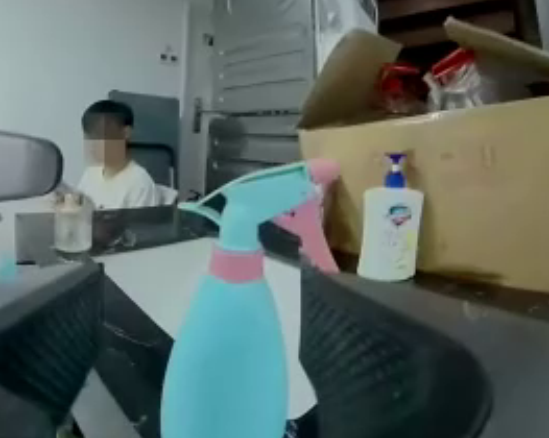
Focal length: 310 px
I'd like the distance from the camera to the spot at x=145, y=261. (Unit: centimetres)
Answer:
I'd say 53.9 centimetres.
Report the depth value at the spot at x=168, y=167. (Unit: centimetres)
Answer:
248.5 centimetres from the camera.
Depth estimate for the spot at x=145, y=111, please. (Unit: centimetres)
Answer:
I'd say 220.7 centimetres.
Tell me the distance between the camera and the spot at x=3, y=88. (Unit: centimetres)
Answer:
Roughly 147.8 centimetres.
